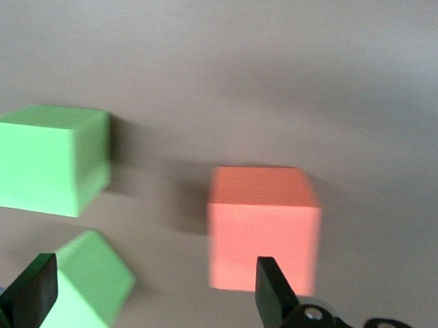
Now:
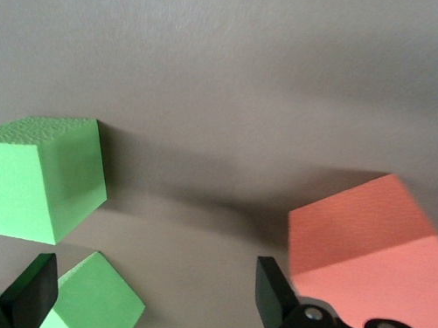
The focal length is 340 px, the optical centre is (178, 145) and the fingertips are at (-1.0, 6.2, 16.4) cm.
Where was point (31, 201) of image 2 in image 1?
[57, 179]
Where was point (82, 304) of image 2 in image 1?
[85, 274]
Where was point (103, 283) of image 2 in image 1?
[100, 257]
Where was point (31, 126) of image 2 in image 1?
[52, 112]
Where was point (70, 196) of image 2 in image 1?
[86, 176]
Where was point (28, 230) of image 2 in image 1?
[49, 204]
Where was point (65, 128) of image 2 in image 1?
[86, 116]
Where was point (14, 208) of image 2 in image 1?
[38, 184]
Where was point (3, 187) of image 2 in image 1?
[30, 165]
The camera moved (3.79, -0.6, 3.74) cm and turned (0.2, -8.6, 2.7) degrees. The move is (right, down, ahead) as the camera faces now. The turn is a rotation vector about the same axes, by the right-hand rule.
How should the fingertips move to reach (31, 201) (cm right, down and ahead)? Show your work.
In image 1: (57, 179)
Lens distortion: small
With the camera's turn undone = (57, 179) rotated by (-0.2, 8.6, -2.7) degrees = (114, 183)
Parallax in x = 114 - 31 = 83 px
Pixels from centre = 114 - 178 = -64 px
Depth = (focal length * move right - pixels from centre * move ahead) / parallax = (340 * 3.79 - (-64) * 3.74) / 83 = (1288.6 - (-239.36)) / 83 = 1527.96 / 83 = 18.4 cm
Right of the camera = (x - centre x) * depth / focal length = (31 - 178) * 18.4 / 340 = -8.0 cm
Down from the camera = (y - centre y) * depth / focal length = (201 - 145) * 18.4 / 340 = 3.0 cm
From the fingertips = (right, down, depth) - fingertips = (-8.0, 3.0, 18.4) - (-1.0, 6.2, 16.4) = (-7.0, -3.2, 2.0) cm
Between the fingers? no
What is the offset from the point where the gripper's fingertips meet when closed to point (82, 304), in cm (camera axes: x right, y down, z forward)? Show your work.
In image 1: (85, 274)
Lens distortion: small
With the camera's turn undone = (85, 274) rotated by (-0.2, 8.6, -2.7) degrees = (144, 275)
Parallax in x = 144 - 82 = 62 px
Pixels from centre = 144 - 178 = -34 px
Depth = (focal length * move right - pixels from centre * move ahead) / parallax = (340 * 3.79 - (-34) * 3.74) / 62 = (1288.6 - (-127.16)) / 62 = 1415.76 / 62 = 22.8 cm
Right of the camera: about -6.5 cm
Down from the camera: about 10.9 cm
From the fingertips = (right, down, depth) - fingertips = (-6.5, 10.9, 22.8) - (-1.0, 6.2, 16.4) = (-5.5, 4.7, 6.4) cm
Between the fingers? no
